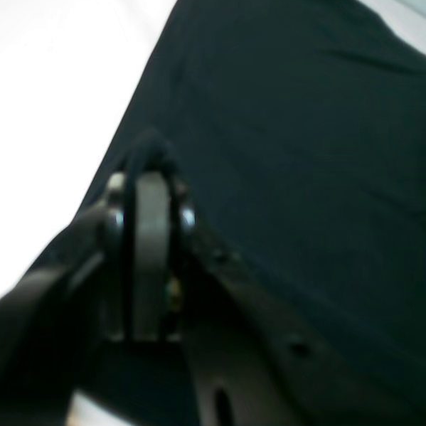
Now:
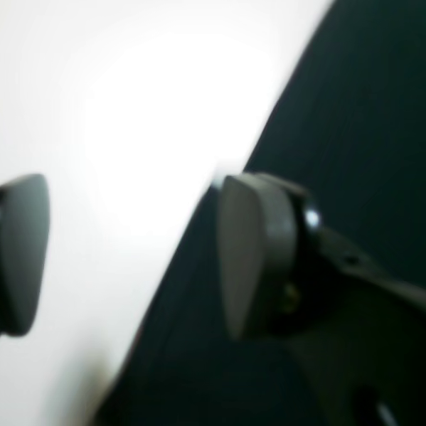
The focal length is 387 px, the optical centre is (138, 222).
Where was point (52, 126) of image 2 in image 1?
out of view
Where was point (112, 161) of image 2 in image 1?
out of view
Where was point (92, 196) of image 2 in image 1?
out of view
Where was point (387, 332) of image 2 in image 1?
on the gripper
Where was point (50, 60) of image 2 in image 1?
out of view
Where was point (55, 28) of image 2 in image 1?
out of view
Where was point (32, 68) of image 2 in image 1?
out of view
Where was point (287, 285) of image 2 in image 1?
on the gripper
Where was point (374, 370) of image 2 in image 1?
on the gripper
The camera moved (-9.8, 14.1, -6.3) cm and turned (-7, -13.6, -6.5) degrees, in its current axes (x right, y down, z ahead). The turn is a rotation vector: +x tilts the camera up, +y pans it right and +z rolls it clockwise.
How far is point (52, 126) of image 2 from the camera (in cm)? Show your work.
Same point in image 1: out of view, so can't triangulate
Estimated depth: about 23.3 cm
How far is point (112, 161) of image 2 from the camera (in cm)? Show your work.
Same point in image 1: out of view, so can't triangulate
Estimated depth: about 23.0 cm
